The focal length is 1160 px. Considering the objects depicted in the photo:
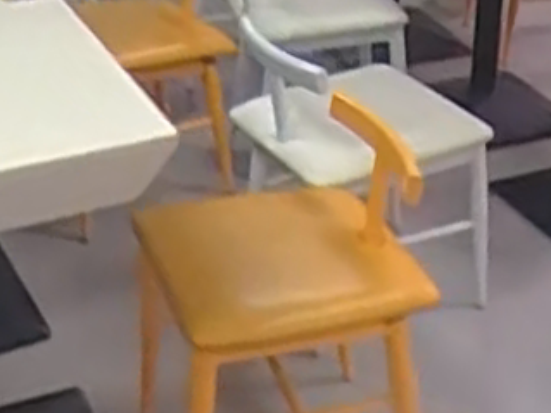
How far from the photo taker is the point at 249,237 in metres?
1.85

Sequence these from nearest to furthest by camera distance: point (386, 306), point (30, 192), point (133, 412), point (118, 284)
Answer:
1. point (30, 192)
2. point (386, 306)
3. point (133, 412)
4. point (118, 284)

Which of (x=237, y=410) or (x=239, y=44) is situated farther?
(x=239, y=44)

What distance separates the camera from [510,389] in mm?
2214

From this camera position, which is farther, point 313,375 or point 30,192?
point 313,375

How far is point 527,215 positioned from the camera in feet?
8.68

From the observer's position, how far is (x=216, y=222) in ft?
6.24

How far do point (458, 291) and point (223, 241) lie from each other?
75.2 cm

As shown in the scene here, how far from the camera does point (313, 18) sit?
275.7 cm

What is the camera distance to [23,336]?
236.4cm

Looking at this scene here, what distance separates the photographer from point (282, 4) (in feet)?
9.06

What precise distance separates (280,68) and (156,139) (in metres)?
0.66

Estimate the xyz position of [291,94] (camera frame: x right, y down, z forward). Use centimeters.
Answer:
(3.1, -22.0, 226.8)

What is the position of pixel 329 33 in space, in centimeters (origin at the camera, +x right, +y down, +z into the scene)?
(12.6, -40.8, 272.0)

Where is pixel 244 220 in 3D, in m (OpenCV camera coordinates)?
(-0.050, 0.022, 1.892)

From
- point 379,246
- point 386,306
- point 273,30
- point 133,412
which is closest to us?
point 386,306

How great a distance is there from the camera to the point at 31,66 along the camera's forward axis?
1.76 m

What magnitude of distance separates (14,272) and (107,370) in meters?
0.40

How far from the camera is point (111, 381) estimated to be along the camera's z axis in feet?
7.24

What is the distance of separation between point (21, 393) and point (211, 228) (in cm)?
58.7

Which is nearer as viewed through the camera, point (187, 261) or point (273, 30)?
point (187, 261)

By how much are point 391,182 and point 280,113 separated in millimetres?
317

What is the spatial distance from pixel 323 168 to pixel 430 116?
243 mm
